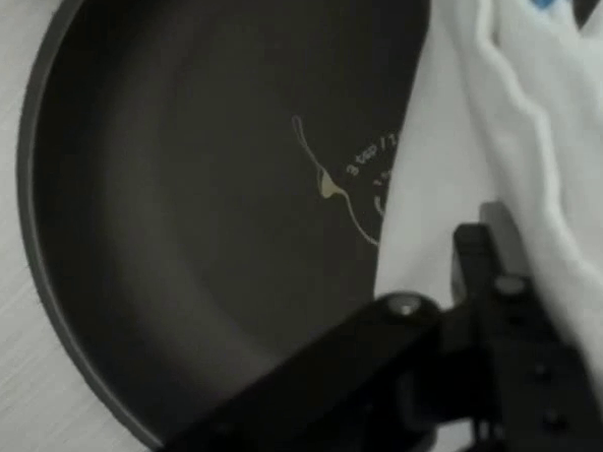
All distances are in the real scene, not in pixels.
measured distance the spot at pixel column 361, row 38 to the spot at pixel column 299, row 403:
24.8 centimetres
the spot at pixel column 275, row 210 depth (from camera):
36.3 centimetres
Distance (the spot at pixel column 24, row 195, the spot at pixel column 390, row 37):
17.1 centimetres
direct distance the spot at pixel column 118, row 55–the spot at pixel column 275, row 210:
10.0 centimetres
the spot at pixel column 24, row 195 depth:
33.3 centimetres
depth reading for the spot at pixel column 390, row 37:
32.0 centimetres
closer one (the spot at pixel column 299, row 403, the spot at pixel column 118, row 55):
the spot at pixel column 299, row 403
